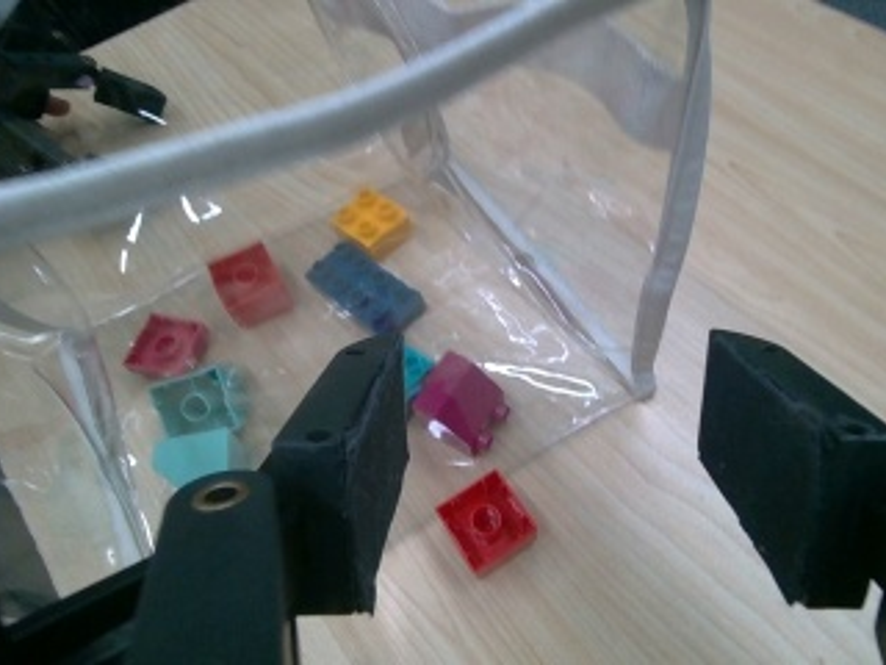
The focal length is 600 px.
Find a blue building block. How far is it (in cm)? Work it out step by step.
Pixel: (383, 303)
Endpoints: (349, 311), (382, 269)
Size in the image = √((382 - 349)² + (311 - 269)²) = 53 px
Real size ≈ 2.8 cm
Distance from the camera = focal length · real size / size in the image = 600 · 2.8 / 53 = 31.7 cm
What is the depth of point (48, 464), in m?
0.29
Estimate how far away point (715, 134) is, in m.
0.39
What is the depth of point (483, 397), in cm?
27.8
